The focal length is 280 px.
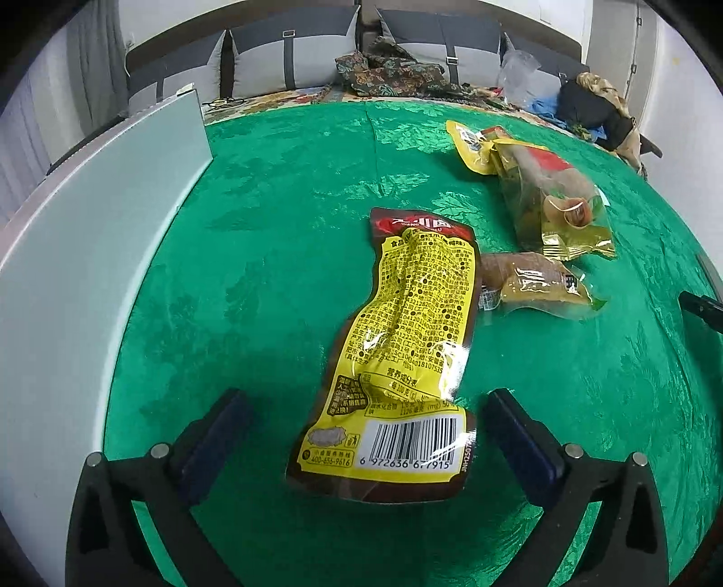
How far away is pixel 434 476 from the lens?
73 millimetres

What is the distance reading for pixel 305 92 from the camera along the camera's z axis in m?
0.790

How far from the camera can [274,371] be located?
4.67 inches

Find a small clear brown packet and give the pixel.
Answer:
(537, 286)

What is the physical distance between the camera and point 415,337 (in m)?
0.108

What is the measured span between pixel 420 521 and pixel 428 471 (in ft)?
0.101

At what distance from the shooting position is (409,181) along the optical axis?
21.3 cm

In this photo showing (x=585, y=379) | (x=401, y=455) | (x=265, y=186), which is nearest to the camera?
(x=401, y=455)

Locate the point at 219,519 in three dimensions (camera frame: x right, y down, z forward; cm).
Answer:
(-5.8, 8.6, 7.8)

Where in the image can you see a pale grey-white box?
[85, 253]

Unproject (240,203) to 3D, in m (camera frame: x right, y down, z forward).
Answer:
(-0.101, -0.087, 0.200)

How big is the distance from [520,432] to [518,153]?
0.638 feet

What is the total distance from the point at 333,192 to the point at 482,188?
129mm

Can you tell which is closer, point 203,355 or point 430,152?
point 203,355

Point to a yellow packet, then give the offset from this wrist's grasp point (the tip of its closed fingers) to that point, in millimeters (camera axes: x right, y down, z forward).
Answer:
(472, 144), offset (102, -190, 83)

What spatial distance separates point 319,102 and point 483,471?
0.901 m

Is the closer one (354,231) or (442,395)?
(442,395)

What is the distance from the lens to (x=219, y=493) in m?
0.085

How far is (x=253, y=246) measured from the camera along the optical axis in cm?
16.8

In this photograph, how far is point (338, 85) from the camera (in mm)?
818
